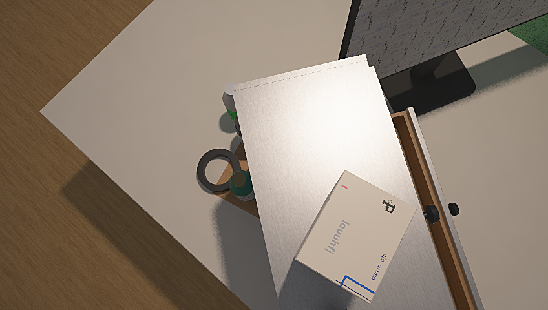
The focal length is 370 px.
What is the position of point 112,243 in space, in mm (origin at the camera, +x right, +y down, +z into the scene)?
(-681, 374, 1554)

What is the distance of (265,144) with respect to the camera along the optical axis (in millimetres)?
504

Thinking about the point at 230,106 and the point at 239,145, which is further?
the point at 239,145

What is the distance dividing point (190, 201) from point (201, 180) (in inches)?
2.45

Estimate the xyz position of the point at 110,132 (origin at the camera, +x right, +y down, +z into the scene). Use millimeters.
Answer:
(-428, -58, 966)

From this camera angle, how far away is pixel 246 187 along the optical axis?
2.583ft

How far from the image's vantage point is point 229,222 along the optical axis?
89.3cm

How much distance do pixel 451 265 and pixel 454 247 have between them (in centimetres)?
4.3

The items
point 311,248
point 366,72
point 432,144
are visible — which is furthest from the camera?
point 432,144

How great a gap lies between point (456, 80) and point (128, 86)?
0.860 m

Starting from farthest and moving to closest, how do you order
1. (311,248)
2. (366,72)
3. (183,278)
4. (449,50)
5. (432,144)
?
(183,278), (432,144), (449,50), (366,72), (311,248)

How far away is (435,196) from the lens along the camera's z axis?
73.8 cm

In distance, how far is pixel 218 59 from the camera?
100.3cm

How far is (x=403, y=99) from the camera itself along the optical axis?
0.938m

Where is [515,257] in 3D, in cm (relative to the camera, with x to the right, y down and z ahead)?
(55.0, 23.3, 84.1)

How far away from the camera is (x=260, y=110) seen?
516 millimetres

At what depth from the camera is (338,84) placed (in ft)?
1.708

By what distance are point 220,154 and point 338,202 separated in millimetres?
633

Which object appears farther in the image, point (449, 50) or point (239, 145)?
point (239, 145)

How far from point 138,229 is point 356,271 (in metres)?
1.439

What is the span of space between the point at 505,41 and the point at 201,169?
86.1cm

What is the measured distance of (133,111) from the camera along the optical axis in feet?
3.207

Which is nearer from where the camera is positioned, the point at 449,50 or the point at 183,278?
the point at 449,50
